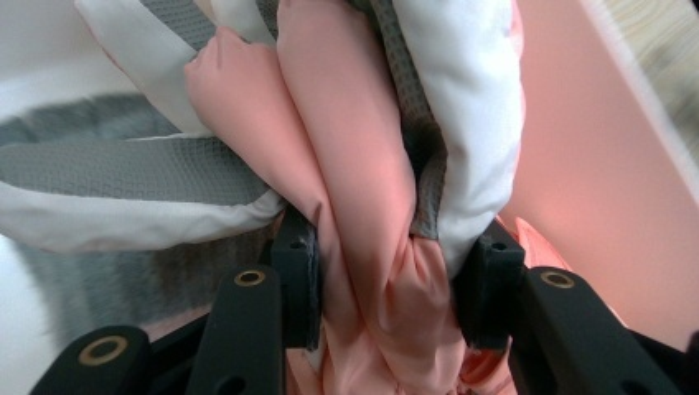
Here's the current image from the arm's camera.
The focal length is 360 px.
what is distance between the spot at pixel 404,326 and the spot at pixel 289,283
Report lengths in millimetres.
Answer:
28mm
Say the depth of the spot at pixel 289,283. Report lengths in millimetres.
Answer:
75mm
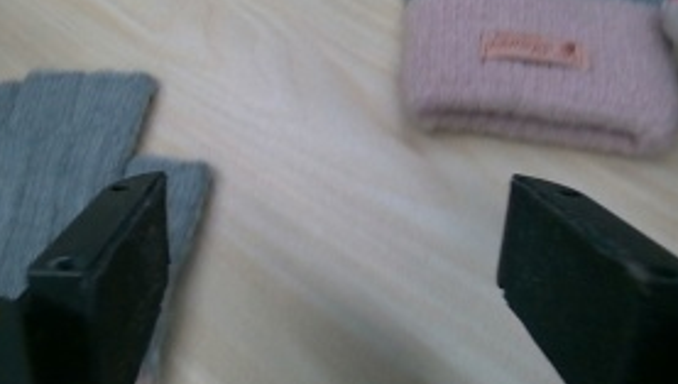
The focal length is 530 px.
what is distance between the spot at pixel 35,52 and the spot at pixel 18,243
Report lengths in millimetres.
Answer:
87mm
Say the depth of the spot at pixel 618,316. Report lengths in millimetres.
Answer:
74mm
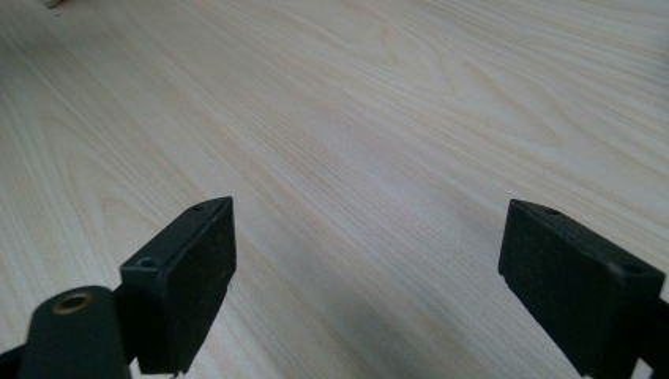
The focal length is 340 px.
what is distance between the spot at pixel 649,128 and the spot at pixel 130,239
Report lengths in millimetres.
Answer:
247mm
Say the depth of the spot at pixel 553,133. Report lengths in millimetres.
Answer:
163mm
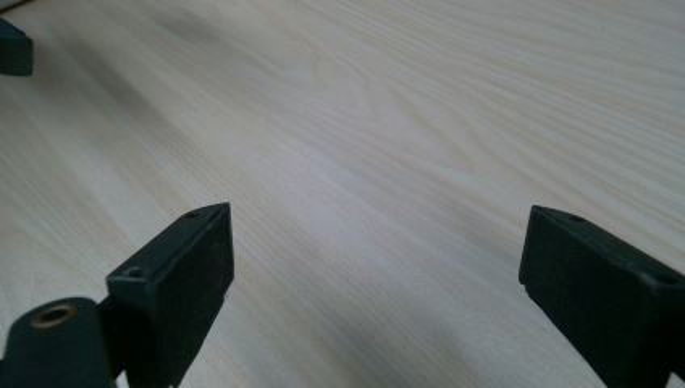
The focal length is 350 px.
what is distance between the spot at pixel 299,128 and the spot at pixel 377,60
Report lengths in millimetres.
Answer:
69mm
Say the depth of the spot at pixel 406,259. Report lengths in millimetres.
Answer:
147mm
